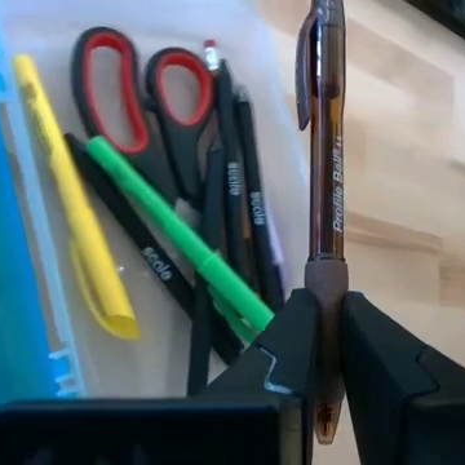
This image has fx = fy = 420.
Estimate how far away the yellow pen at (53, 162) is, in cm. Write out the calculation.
True size: about 13.4 cm
Edges: (14, 58), (121, 338)
Apparent size = sqrt((121 - 14)^2 + (338 - 58)^2) = 300 px
Depth = focal length * true size / apparent size = 420 * 13.4 / 300 = 18.8 cm
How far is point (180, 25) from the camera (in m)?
0.23
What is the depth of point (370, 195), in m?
0.31
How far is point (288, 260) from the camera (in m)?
0.26
